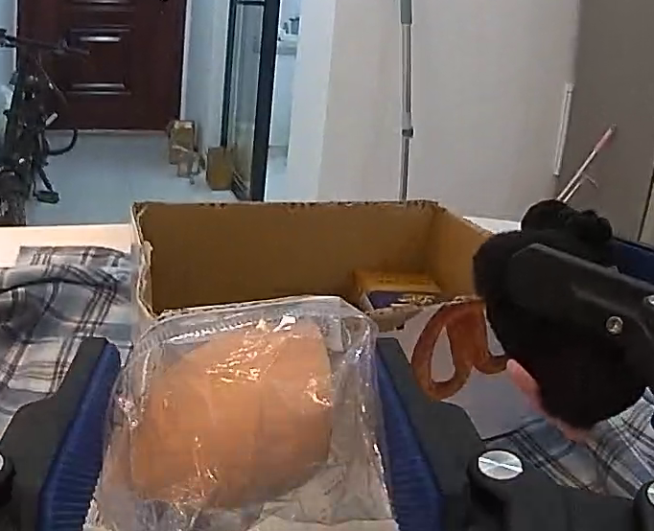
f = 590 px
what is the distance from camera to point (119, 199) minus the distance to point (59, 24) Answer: approximately -0.73 m
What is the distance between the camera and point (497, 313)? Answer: approximately 0.18 m
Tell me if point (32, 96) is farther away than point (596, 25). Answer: yes
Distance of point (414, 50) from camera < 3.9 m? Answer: yes
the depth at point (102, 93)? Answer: approximately 3.81 m
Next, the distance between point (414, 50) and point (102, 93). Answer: approximately 2.89 m
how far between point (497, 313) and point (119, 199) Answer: approximately 2.82 m
